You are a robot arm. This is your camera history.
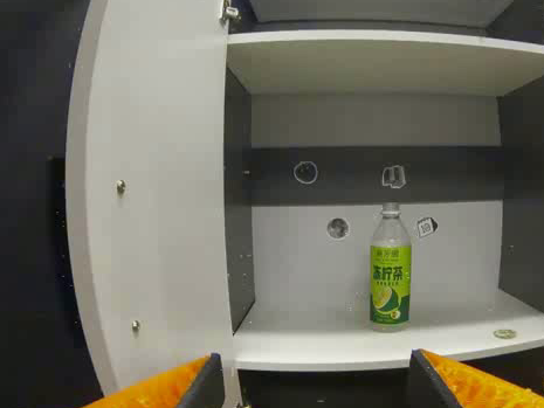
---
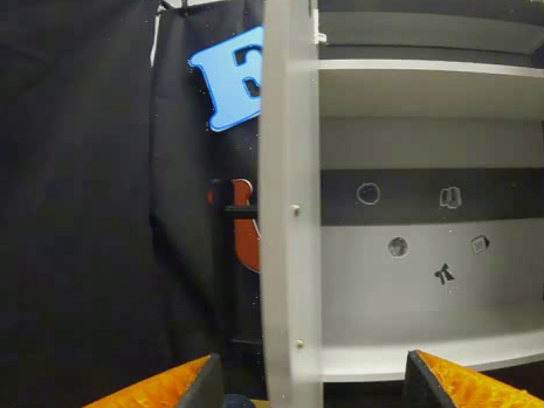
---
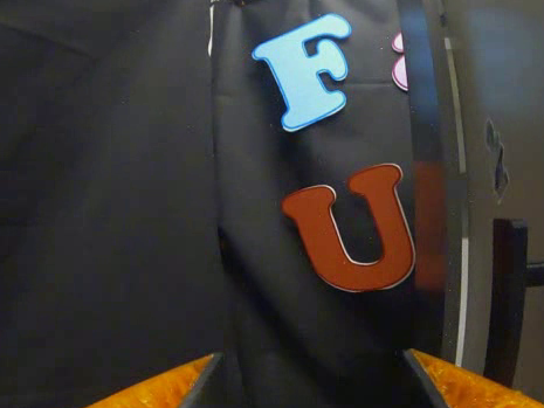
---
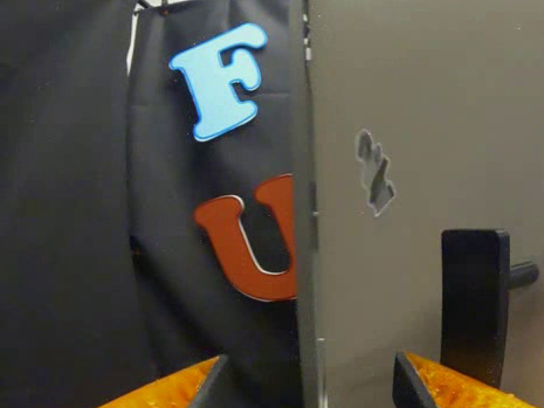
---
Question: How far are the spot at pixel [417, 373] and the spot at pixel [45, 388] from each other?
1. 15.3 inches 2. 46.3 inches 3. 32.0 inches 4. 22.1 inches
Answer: 3

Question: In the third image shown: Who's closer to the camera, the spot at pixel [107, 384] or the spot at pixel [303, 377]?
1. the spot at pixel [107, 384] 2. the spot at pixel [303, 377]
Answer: 1

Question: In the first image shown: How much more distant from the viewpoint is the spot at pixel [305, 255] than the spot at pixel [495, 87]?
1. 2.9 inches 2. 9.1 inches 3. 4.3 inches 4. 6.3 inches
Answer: 4

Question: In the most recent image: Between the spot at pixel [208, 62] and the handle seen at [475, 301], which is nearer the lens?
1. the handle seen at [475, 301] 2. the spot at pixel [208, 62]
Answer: 1

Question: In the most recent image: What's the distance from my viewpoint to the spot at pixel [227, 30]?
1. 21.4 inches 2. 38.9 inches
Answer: 2

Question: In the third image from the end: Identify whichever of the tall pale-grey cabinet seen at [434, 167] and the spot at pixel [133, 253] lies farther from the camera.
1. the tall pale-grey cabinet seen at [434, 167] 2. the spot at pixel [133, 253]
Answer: 2

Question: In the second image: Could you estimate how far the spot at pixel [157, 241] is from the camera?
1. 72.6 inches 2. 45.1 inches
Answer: 2

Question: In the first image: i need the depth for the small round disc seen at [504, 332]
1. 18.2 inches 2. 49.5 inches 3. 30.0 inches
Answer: 1

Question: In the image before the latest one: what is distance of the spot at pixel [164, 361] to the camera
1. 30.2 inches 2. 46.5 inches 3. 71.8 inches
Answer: 1

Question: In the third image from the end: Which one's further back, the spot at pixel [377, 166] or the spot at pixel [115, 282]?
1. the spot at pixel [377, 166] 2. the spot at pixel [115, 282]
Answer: 2

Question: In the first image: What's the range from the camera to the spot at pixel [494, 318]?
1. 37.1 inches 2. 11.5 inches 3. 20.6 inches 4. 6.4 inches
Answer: 3

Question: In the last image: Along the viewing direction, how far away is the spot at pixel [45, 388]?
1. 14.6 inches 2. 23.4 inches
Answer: 2

